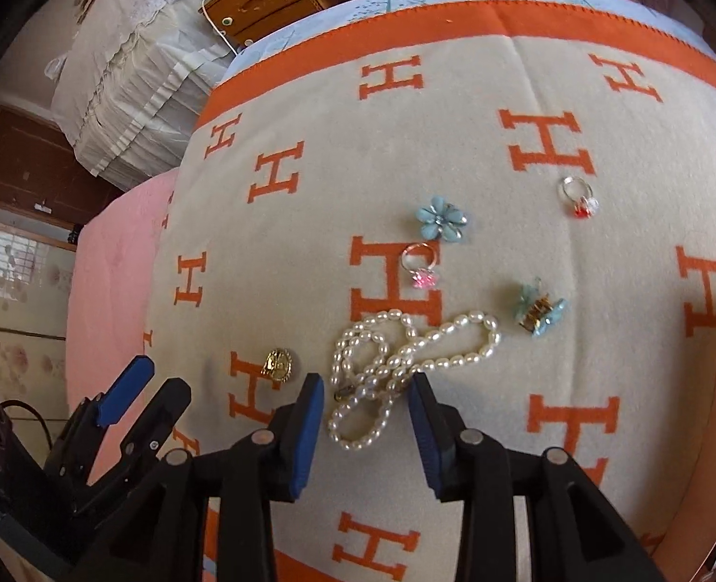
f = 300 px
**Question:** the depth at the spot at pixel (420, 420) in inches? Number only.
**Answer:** 3.7

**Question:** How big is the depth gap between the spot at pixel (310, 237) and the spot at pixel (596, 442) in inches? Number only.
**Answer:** 3.2

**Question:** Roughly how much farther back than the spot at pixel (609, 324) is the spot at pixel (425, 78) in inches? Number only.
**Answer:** 2.4

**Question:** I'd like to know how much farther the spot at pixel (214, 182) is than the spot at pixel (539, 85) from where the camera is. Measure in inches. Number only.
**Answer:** 4.2

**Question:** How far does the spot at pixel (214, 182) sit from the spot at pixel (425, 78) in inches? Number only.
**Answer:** 7.4

